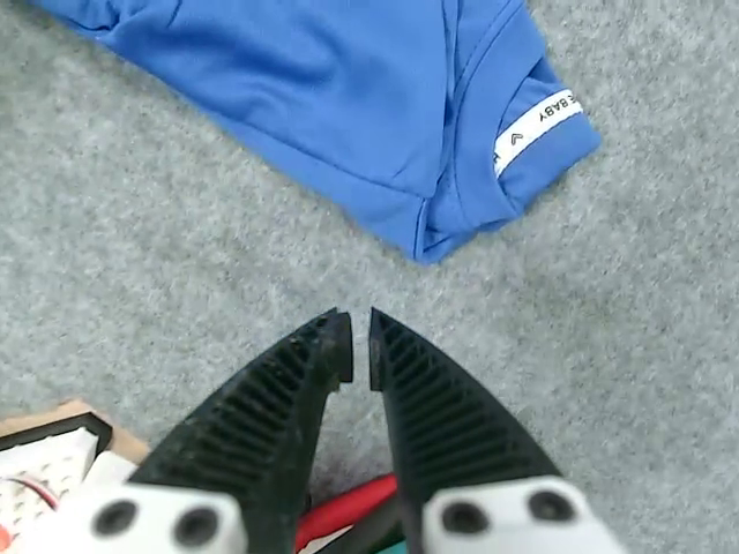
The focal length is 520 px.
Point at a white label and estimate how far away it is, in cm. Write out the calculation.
Location: (538, 125)
Endpoints: (521, 117), (537, 139)
Span in the image = √((537 - 521)² + (139 - 117)²) = 27 px
Physical span ≈ 1.1 cm
Depth = focal length × physical span / span in the image = 520 × 1.1 / 27 = 21.2 cm
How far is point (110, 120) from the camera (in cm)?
21.4
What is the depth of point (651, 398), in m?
0.285
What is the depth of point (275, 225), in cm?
23.4
